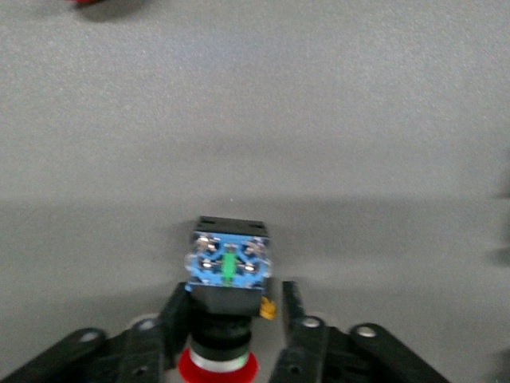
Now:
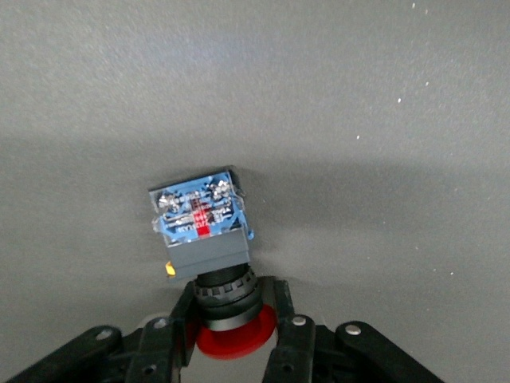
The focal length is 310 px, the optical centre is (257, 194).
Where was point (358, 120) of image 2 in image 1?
out of view
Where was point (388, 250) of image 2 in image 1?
out of view
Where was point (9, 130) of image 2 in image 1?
out of view
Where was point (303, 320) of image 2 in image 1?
on the gripper
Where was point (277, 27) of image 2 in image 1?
out of view
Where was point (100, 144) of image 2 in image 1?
out of view
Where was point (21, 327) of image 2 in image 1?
out of view
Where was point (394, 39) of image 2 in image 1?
out of view
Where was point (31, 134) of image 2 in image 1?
out of view
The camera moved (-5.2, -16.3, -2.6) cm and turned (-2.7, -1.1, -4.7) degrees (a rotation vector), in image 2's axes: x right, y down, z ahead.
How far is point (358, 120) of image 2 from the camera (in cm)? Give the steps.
Match in image 1: out of view, so can't triangulate
Depth by eye ≈ 14.2 cm
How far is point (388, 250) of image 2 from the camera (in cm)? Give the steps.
Match in image 1: out of view, so can't triangulate
Depth by eye ≈ 15.7 cm
